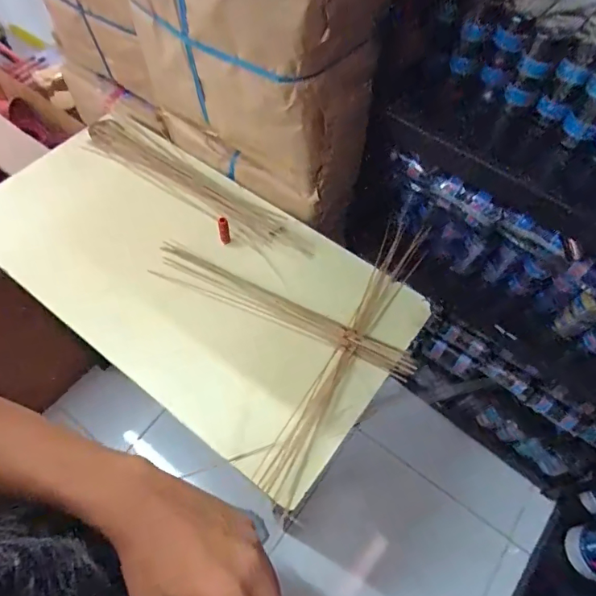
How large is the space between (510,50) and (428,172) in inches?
8.69

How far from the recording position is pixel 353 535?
1.364 metres

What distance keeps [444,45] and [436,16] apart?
5.6cm

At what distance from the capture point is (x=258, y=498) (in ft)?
4.036

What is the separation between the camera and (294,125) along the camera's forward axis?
653 millimetres

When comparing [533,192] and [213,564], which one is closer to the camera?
[213,564]

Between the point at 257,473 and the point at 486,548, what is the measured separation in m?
0.975

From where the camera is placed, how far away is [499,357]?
1.041 metres

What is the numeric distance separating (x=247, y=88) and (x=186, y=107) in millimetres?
225

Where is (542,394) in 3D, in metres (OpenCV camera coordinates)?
(0.560, 0.221, 1.030)

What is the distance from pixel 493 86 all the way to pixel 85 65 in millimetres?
931

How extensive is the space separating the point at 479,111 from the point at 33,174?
843mm

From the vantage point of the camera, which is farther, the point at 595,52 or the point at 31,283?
the point at 31,283

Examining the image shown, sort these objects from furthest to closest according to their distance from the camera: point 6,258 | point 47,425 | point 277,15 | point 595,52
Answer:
point 6,258 → point 595,52 → point 277,15 → point 47,425

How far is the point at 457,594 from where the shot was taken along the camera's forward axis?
3.998ft

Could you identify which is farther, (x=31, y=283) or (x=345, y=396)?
(x=31, y=283)

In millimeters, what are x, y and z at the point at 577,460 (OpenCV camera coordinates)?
(729, 424, 1173)

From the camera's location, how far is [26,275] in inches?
31.13

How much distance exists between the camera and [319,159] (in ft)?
2.322

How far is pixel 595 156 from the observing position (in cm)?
66.4

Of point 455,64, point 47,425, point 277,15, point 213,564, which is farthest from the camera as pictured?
point 455,64

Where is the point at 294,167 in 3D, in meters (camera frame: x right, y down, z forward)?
(-0.006, -0.211, 0.729)

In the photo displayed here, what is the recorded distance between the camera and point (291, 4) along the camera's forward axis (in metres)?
0.507
